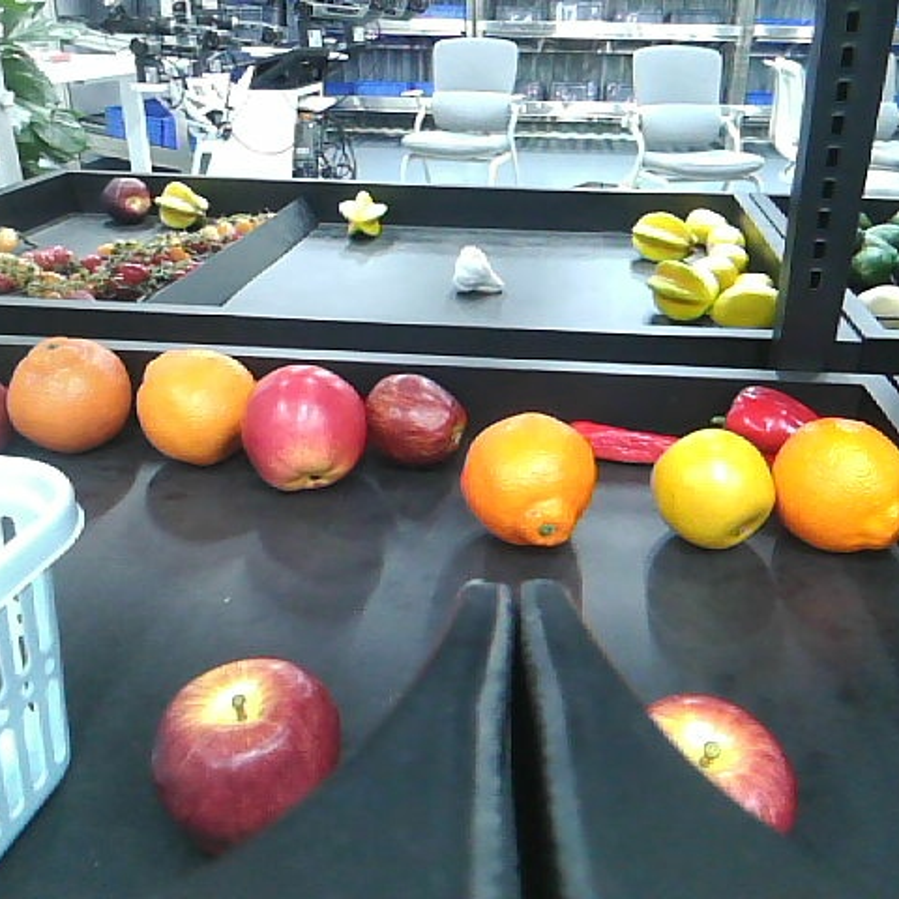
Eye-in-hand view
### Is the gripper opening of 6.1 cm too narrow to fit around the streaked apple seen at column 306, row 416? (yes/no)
Yes.

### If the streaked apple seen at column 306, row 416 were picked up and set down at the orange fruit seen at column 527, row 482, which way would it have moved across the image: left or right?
right

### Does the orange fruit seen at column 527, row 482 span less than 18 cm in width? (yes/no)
Yes.

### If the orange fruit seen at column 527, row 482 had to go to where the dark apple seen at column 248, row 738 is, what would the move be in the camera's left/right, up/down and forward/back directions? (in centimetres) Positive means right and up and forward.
-11.9, -9.1, -21.3

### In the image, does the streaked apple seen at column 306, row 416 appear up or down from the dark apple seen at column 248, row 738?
up

